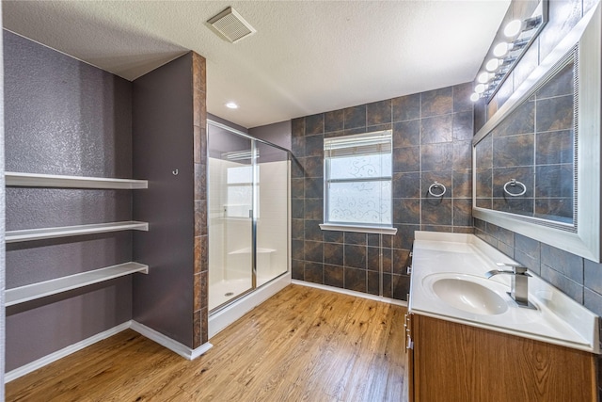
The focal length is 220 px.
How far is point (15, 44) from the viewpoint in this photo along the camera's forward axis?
1.52 m

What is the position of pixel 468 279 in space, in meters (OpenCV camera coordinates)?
(1.03, 0.48, 1.36)

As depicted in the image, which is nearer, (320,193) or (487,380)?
(487,380)

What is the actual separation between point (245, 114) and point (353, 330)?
2.88 meters

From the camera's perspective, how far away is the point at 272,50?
173 cm

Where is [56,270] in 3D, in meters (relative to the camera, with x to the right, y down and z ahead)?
(-1.88, 0.54, 1.71)

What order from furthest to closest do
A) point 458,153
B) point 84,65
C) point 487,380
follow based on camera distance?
point 458,153, point 84,65, point 487,380

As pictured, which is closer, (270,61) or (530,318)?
(530,318)

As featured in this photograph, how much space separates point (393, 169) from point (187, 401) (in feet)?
8.84

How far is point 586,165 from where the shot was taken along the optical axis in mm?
762

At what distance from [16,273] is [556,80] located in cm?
328

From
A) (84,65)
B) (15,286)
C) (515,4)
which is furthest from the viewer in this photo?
(84,65)

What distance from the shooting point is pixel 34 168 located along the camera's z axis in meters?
1.61

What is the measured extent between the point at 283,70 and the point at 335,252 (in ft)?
7.16

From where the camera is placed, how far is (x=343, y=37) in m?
1.59

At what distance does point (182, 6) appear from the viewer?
1331 mm

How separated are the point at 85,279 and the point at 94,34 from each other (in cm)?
179

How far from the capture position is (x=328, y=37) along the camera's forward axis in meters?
1.60

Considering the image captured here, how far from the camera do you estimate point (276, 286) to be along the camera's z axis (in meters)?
2.94

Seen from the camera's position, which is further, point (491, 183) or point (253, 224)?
point (253, 224)

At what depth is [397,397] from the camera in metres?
1.41

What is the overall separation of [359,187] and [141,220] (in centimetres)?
239

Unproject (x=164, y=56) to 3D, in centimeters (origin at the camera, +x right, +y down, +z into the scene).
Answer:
(-112, -117, 181)
